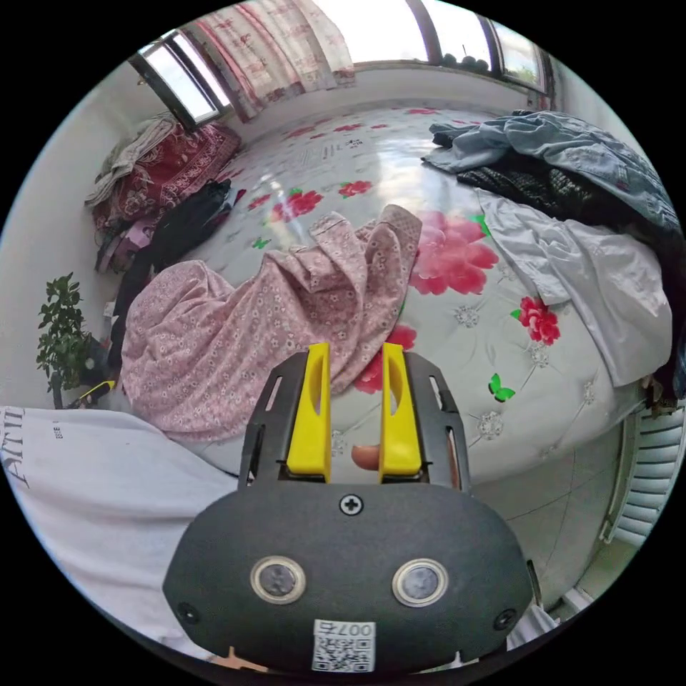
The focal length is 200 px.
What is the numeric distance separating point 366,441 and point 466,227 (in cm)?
43.9

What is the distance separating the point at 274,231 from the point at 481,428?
607 millimetres

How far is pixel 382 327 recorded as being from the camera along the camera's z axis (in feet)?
0.95

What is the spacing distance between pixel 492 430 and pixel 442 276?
0.821 feet

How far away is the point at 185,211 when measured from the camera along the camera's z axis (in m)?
0.49

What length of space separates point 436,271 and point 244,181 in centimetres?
102.6

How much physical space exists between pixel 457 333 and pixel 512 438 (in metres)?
0.17

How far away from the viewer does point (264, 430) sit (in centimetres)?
7.1

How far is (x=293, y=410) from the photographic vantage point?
0.08m

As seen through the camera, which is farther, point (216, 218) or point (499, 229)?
point (216, 218)

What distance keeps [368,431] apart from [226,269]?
0.52m

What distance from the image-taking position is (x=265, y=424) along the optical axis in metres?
0.07

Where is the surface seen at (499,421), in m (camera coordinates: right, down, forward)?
(0.215, 0.100, 0.214)

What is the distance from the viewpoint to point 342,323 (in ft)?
0.95

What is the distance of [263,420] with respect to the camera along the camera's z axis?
0.241ft

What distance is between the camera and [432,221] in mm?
347

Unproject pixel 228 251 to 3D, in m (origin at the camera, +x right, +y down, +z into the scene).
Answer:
(-0.331, -0.282, 0.498)

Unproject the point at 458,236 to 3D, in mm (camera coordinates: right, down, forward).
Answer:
(229, -217, 319)

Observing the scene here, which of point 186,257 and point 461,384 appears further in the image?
point 186,257

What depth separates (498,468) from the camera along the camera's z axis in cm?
19.4

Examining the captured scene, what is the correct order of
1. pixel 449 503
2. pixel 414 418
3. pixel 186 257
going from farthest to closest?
pixel 186 257
pixel 414 418
pixel 449 503

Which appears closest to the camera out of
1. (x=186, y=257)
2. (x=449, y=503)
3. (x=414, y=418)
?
(x=449, y=503)

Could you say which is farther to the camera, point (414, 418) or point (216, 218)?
point (216, 218)
